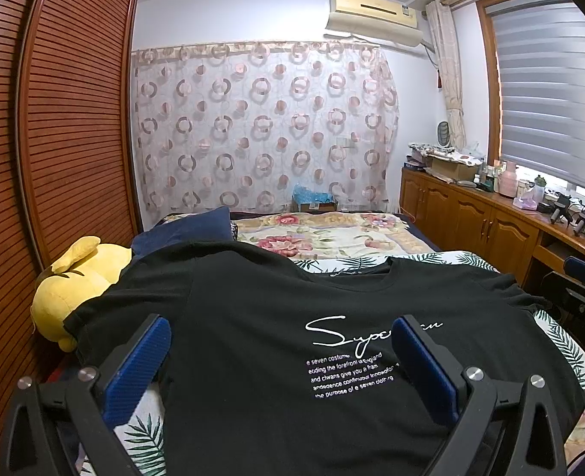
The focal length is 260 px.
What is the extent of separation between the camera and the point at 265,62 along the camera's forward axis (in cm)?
178.8

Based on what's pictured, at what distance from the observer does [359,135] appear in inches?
82.44

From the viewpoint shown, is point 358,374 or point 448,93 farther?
point 448,93

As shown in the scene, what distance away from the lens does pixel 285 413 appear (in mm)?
205

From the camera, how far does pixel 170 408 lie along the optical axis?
187mm

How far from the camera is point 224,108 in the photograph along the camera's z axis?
1.89m

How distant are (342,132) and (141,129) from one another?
5.606 feet

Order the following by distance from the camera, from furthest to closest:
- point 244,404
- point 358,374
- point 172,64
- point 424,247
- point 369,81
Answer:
point 369,81 > point 172,64 > point 424,247 > point 358,374 > point 244,404

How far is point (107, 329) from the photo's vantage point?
0.715 feet

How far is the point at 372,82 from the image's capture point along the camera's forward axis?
1.93 meters

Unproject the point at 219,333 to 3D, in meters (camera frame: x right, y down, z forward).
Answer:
(-0.075, 0.098, 0.252)

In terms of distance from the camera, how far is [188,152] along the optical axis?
1.97 meters

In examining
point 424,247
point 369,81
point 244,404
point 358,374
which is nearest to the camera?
point 244,404

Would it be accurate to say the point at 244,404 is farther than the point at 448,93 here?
No

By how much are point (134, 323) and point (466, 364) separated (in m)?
0.38

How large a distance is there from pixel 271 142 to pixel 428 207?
1394mm

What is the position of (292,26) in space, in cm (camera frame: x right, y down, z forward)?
(2.3, -176.5, 168.4)

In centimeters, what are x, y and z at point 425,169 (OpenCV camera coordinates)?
(110.9, -56.5, 193.8)

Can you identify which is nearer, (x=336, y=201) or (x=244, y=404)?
(x=244, y=404)

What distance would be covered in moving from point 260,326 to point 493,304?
37.1 centimetres

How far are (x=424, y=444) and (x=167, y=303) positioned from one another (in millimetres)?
295

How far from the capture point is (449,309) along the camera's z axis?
340mm

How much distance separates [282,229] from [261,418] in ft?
4.02
